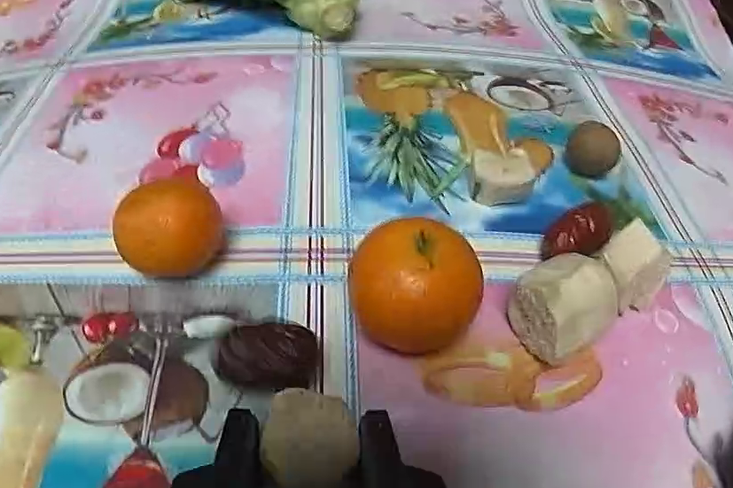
the orange at (414, 275) grip opening: 3 centimeters
the orange at (414, 275) distance to camera: 13 centimeters
